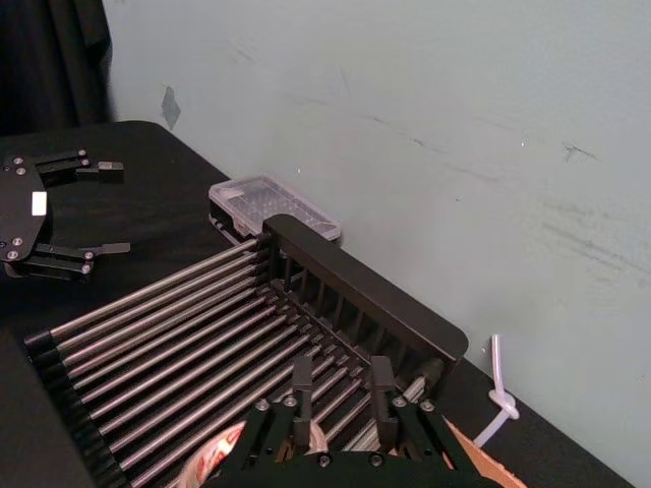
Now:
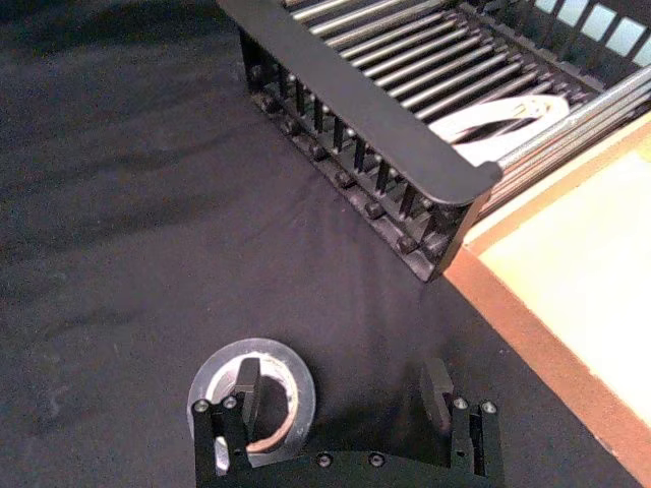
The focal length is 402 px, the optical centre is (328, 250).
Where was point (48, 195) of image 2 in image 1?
out of view
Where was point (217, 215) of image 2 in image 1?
out of view
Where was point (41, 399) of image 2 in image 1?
out of view
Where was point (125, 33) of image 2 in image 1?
out of view
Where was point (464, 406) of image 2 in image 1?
on the gripper
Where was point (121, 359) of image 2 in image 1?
out of view
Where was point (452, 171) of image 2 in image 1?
out of view
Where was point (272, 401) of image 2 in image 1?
out of view
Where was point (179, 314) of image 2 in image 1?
out of view
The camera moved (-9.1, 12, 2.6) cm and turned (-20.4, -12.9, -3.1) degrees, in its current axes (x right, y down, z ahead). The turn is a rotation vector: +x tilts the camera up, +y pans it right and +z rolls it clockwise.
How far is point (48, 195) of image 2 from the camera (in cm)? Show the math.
Match in image 1: out of view, so can't triangulate
Estimated depth ≈ 28.1 cm
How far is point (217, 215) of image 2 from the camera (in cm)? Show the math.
Match in image 1: out of view, so can't triangulate
Estimated depth ≈ 27.2 cm
